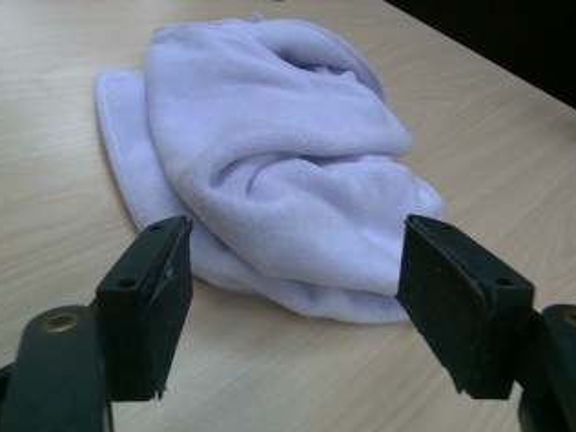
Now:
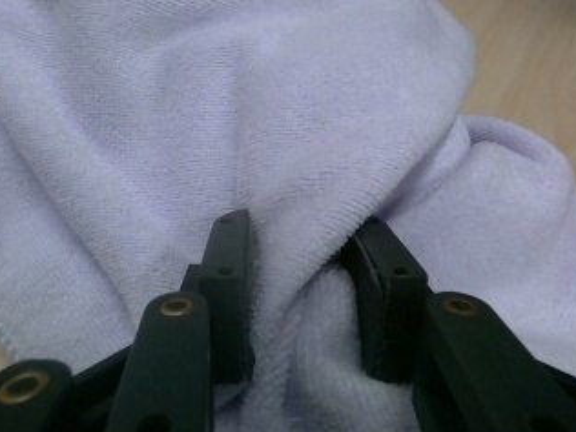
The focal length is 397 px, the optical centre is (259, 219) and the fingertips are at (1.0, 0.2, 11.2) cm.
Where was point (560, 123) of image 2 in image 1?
[569, 238]
